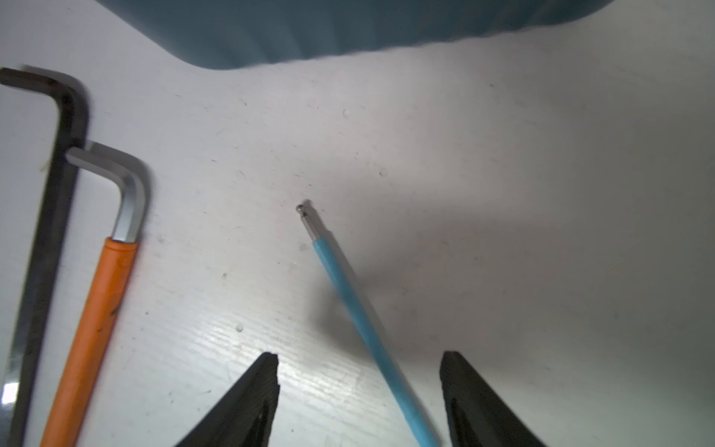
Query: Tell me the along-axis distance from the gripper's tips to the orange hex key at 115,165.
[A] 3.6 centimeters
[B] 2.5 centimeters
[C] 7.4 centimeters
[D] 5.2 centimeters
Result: [D]
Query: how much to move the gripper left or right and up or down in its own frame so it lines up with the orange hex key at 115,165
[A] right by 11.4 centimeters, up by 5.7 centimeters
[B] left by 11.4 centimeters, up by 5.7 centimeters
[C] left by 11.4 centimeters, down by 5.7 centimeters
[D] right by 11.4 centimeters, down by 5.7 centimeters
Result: [B]
